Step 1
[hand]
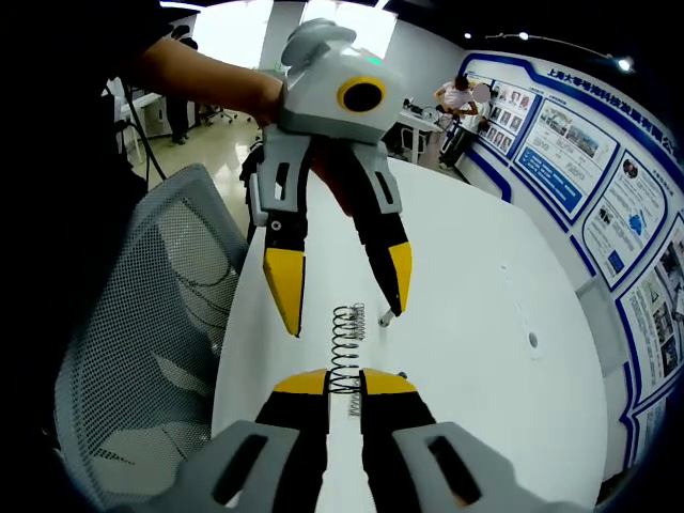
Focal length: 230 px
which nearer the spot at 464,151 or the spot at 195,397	The spot at 195,397.
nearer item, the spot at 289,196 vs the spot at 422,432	The spot at 422,432.
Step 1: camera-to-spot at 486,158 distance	100.3 inches.
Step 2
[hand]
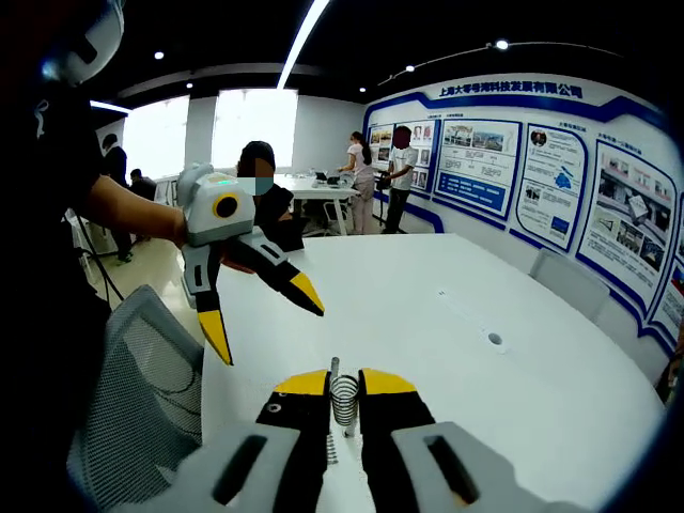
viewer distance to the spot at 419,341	16.7 inches.
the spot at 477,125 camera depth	74.7 inches.
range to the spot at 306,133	162.1 inches.
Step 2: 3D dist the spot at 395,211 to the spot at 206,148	154.3 inches.
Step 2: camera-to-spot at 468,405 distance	11.0 inches.
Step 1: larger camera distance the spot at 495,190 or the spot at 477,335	The spot at 495,190.
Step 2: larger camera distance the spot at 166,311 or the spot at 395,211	The spot at 395,211.
